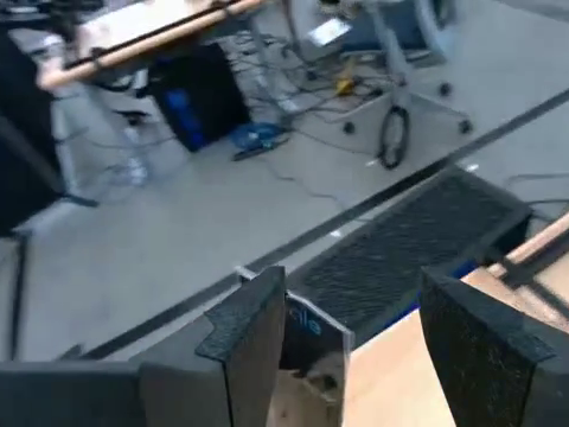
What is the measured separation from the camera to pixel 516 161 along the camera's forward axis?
5.409 feet

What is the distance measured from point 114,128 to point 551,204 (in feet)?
8.069

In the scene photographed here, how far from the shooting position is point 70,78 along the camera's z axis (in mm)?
1818

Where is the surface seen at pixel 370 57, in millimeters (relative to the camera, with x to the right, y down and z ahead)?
(383, -690, 1674)

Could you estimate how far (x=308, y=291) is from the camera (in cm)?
85.2

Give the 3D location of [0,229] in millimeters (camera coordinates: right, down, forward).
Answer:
(-1604, 92, 2317)

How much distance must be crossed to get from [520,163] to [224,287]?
1426 mm

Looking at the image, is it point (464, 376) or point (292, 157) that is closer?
point (464, 376)

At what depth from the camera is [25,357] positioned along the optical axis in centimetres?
171.8

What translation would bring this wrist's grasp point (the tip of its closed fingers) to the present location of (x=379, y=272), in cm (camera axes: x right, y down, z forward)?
(19.1, 10.9, 72.4)

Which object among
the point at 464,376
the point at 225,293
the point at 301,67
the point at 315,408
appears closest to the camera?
the point at 464,376

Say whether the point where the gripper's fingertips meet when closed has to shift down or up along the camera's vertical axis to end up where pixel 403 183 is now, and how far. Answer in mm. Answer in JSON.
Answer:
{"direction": "up", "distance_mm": 162}

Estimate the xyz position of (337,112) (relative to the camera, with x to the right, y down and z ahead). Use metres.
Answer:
(0.325, -0.615, 2.319)

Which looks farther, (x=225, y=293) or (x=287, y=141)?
(x=287, y=141)

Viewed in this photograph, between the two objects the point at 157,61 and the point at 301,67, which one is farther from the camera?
the point at 301,67

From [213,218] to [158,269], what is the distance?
1.172 ft

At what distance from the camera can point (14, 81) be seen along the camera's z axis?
2.292 meters

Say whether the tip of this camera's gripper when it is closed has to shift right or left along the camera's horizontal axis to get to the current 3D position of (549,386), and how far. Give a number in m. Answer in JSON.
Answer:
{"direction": "right", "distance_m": 0.018}

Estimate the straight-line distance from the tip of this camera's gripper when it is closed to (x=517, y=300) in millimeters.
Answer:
269

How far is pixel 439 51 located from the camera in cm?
152.9

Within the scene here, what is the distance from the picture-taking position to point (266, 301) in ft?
0.266

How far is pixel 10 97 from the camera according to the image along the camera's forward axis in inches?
87.38

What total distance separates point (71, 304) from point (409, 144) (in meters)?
1.806

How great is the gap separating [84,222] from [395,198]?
173.1cm

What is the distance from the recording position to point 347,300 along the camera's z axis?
80.7 centimetres

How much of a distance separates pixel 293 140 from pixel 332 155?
0.306 metres

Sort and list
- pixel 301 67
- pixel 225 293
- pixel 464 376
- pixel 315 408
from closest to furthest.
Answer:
pixel 464 376, pixel 315 408, pixel 225 293, pixel 301 67
